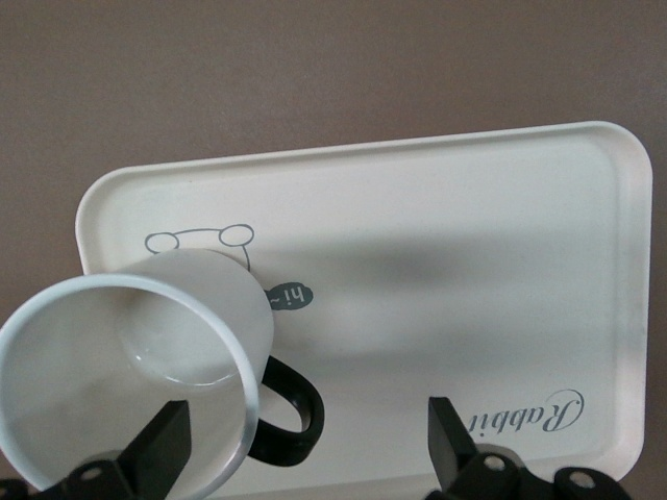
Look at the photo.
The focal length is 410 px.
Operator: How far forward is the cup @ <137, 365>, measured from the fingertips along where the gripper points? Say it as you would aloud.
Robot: Fifty-eight millimetres
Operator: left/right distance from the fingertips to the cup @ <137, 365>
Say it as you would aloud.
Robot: One hundred one millimetres to the left
